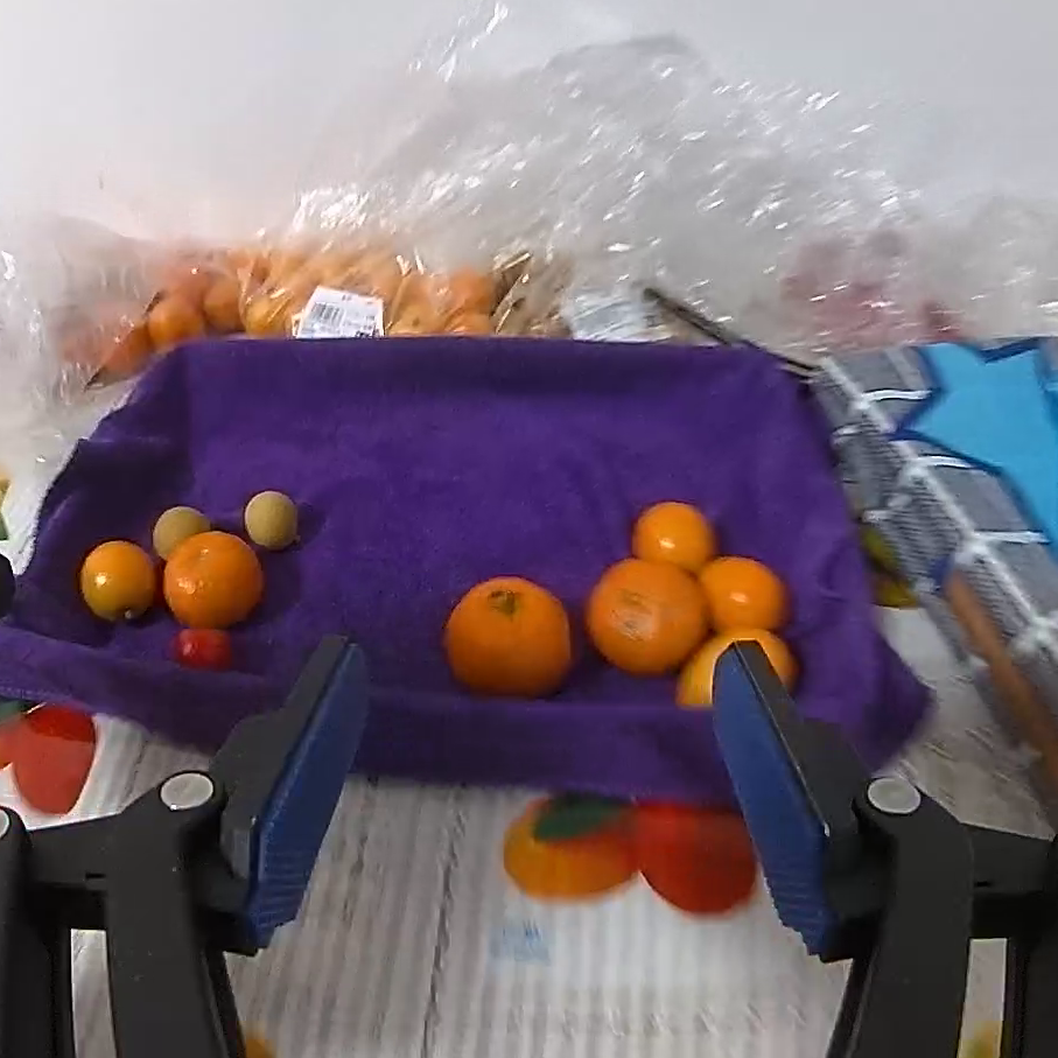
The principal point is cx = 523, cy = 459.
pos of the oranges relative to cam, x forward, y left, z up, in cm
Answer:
(23.9, -3.7, -4.8)
